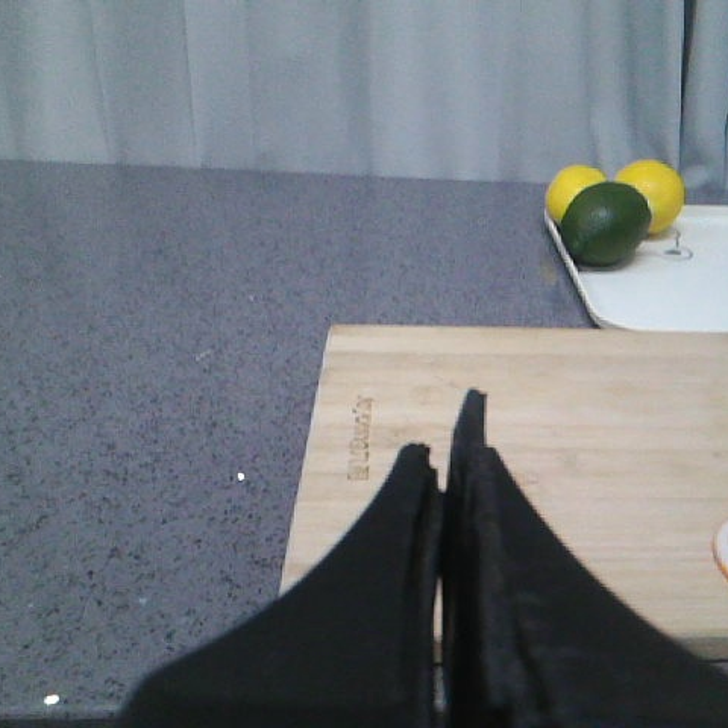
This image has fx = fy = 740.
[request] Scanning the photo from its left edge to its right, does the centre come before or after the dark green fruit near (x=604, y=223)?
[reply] Before
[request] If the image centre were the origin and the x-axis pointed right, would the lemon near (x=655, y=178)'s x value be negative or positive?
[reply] Positive
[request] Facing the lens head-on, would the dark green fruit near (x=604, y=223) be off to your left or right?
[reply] Left
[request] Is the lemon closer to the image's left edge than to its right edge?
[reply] No
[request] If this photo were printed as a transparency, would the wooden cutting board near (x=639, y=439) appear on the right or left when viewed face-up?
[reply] Right
